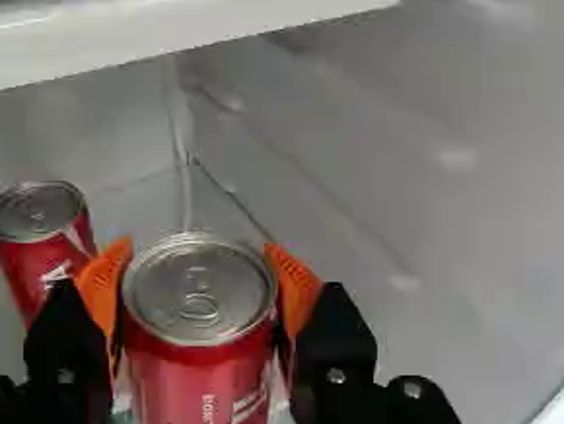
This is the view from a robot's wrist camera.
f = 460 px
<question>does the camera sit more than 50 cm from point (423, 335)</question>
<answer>Nope.</answer>
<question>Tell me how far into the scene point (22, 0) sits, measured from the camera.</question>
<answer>The range from the camera to point (22, 0) is 9 cm.</answer>
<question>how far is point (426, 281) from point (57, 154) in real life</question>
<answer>From point (57, 154) to point (426, 281) it is 33 cm.</answer>
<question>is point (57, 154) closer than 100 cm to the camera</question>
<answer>Yep.</answer>
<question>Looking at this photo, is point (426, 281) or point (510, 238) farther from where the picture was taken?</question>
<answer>Ranking point (426, 281) and point (510, 238) by depth, the farther comes out as point (426, 281).</answer>
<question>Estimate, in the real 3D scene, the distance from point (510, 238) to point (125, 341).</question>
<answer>Point (125, 341) lies at a distance from point (510, 238) of about 16 cm.</answer>
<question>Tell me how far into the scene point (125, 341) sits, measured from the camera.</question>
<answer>The distance between the lens and point (125, 341) is 15 cm.</answer>
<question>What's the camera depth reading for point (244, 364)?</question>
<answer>The range from the camera to point (244, 364) is 15 cm.</answer>
